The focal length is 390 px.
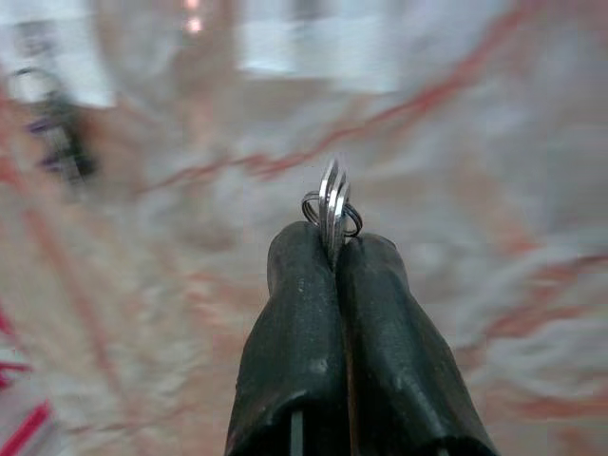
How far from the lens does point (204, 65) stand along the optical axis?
0.27 metres

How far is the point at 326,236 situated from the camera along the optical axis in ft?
0.29

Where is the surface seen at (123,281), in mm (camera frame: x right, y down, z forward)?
(-186, 57, 393)

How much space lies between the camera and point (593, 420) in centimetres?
31.1

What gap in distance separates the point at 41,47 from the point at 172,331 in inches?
11.04

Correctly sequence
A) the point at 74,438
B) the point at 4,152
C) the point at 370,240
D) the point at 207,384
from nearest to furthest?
the point at 370,240
the point at 4,152
the point at 207,384
the point at 74,438

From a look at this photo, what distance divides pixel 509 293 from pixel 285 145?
19.6 centimetres

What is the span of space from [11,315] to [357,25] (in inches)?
20.98

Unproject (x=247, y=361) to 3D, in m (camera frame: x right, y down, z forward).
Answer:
(-0.010, 0.023, 0.064)

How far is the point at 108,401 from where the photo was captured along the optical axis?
514 mm

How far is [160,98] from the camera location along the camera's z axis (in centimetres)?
28.7

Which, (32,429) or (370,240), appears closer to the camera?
(370,240)

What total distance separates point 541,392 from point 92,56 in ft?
1.45

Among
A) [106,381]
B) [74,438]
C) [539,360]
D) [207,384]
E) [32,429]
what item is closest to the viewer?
[539,360]

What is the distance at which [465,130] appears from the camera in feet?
0.78

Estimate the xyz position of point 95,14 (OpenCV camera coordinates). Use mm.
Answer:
(-149, -150, 271)

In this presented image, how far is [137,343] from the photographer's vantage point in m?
0.43

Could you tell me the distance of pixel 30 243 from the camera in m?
0.41

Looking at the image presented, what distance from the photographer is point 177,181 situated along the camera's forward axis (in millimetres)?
317

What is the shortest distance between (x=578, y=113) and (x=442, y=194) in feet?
0.29

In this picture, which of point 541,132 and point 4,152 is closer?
point 541,132

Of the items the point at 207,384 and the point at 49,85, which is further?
the point at 207,384
